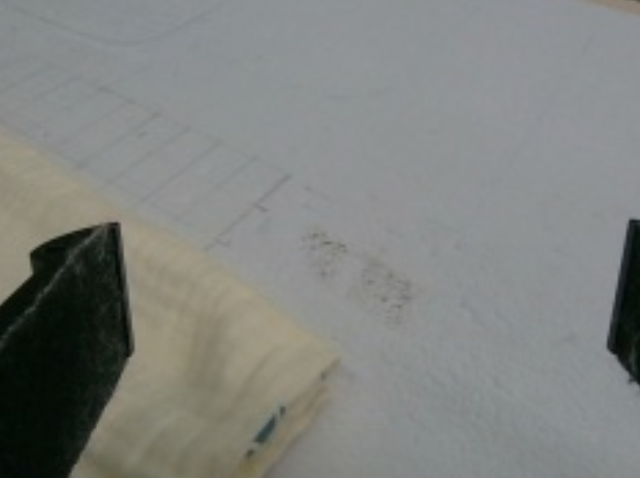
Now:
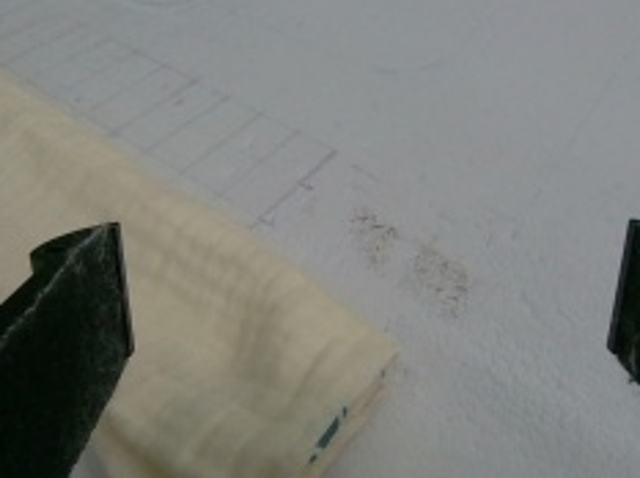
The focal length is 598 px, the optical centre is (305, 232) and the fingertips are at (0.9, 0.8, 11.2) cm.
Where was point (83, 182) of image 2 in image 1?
[47, 211]
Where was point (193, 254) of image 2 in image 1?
[148, 273]
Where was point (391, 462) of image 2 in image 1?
[335, 460]
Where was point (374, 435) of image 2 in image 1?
[319, 435]
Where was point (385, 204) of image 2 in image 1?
[336, 222]
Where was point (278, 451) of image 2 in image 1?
[217, 448]
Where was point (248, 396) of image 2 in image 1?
[195, 402]
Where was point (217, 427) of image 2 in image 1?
[164, 430]
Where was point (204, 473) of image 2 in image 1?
[150, 472]
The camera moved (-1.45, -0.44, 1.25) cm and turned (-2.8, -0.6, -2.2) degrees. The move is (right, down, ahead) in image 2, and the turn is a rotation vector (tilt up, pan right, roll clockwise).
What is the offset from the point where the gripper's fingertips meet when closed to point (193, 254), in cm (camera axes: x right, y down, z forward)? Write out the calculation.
In image 1: (148, 273)
Lens distortion: small
Corrected for the turn = (148, 273) rotated by (2.8, 0.6, 2.2) degrees = (154, 238)
Shift in x = 154 − 193 = -39 px
Pixels from centre = 154 − 305 = -151 px
Depth = (focal length × move right − pixels from centre × move ahead) ÷ shift = (598 × (-1.45) − (-151) × 1.25) ÷ (-39) = (-867.1 − (-188.75)) ÷ (-39) = -678.35 ÷ (-39) = 17.4 cm
Right of the camera = (x − centre x) × depth ÷ focal length = (193 − 305) × 17.4 ÷ 598 = -3.3 cm
Down from the camera = (y − centre y) × depth ÷ focal length = (254 − 232) × 17.4 ÷ 598 = 0.6 cm
Offset = (right, down, depth) − fingertips = (-3.3, 0.6, 17.4) − (0.9, 0.8, 11.2) = (-4.2, -0.2, 6.2) cm
Would closing now pinch that exact spot? no
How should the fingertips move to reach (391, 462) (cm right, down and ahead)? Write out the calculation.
In image 1: (335, 460)
Lens distortion: small
Corrected for the turn = (335, 460) rotated by (2.8, 0.6, 2.2) degrees = (333, 428)
Shift in x = 333 − 391 = -58 px
Pixels from centre = 333 − 305 = 28 px
Depth = (focal length × move right − pixels from centre × move ahead) ÷ shift = (598 × (-1.45) − 28 × 1.25) ÷ (-58) = (-867.1 − 35) ÷ (-58) = -902.1 ÷ (-58) = 15.6 cm
Right of the camera = (x − centre x) × depth ÷ focal length = (391 − 305) × 15.6 ÷ 598 = 2.2 cm
Down from the camera = (y − centre y) × depth ÷ focal length = (462 − 232) × 15.6 ÷ 598 = 6.0 cm
Offset = (right, down, depth) − fingertips = (2.2, 6.0, 15.6) − (0.9, 0.8, 11.2) = (1.3, 5.2, 4.4) cm
Would closing now pinch that exact spot? no
